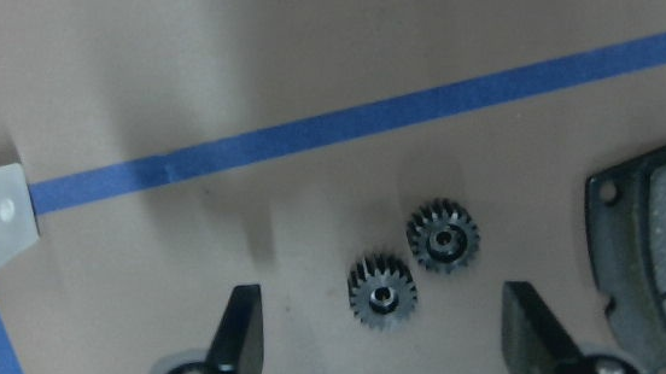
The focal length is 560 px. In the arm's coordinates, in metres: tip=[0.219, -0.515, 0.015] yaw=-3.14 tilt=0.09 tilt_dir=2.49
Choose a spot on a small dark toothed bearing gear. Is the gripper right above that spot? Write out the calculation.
Small dark toothed bearing gear: pixel (443, 233)
Spot straight below the gripper: (372, 278)
Offset right in the picture ≈ 0.022 m
Offset up in the picture ≈ 0.014 m
Picture right, in the arm's axes = (cos(yaw), sin(yaw)) = (cos(-3.14), sin(-3.14)) = (-1.000, -0.002)
Picture up, in the arm's axes = (-sin(yaw), cos(yaw)) = (0.002, -1.000)
Move = offset right * picture right + offset up * picture up = 0.022 * (-1.000, -0.002) + 0.014 * (0.002, -1.000) = (-0.022, -0.014) m
New position = tip + move = (0.219, -0.515) + (-0.022, -0.014) = (0.197, -0.529) m
Length of the move = sqrt((-0.022)^2 + (-0.014)^2) = 0.026 m
Lined up (within 0.02 m)? 0.026 >= 0.02, so no
